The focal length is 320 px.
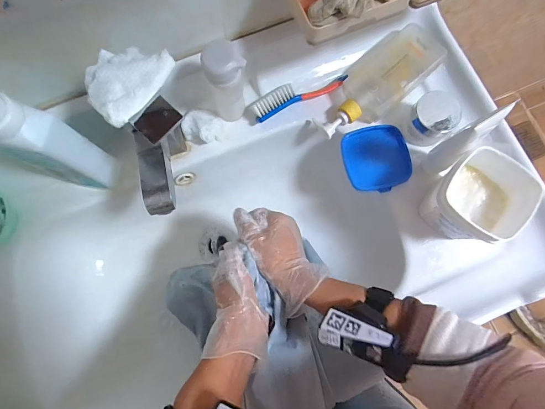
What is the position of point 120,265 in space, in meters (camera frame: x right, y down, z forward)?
(-0.253, 0.101, 0.533)

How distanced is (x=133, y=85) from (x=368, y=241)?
402mm

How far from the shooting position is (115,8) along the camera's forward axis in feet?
1.114

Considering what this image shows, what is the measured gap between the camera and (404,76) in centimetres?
45.3

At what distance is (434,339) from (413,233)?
0.195 meters

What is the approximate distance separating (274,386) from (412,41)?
0.489 meters

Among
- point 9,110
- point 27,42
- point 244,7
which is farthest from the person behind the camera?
point 244,7

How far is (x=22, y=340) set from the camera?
17.27 inches

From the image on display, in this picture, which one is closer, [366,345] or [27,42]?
[366,345]

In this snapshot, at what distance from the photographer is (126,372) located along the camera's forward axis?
0.507m

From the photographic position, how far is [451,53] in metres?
0.463

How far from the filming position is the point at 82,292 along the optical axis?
1.629 ft

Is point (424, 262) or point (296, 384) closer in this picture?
point (296, 384)

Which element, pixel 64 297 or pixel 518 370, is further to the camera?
pixel 64 297

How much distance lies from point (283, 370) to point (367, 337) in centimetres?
12.0

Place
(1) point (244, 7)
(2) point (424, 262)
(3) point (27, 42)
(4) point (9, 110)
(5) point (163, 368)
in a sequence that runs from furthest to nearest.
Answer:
(5) point (163, 368)
(2) point (424, 262)
(1) point (244, 7)
(3) point (27, 42)
(4) point (9, 110)

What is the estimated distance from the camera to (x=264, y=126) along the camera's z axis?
0.490 m

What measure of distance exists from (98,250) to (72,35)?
12.44 inches

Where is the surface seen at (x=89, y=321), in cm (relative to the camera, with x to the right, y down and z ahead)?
(-28.3, 18.1, 49.7)

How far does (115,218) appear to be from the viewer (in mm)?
526

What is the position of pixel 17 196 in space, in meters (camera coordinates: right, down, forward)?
(-0.353, -0.011, 0.445)

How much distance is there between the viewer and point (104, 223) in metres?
0.518

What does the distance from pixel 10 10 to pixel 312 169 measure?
1.373 feet
